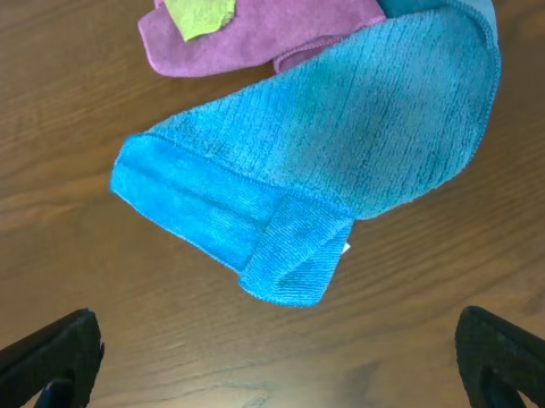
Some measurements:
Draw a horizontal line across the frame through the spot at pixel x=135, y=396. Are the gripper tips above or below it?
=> The gripper tips appear above the spot at pixel x=135, y=396 in the frame.
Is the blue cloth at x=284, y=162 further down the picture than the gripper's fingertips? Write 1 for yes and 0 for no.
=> 0.
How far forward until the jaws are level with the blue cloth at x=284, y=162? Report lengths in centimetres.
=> Something like 18.3 centimetres.
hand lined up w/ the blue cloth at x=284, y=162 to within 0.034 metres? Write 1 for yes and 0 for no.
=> 1
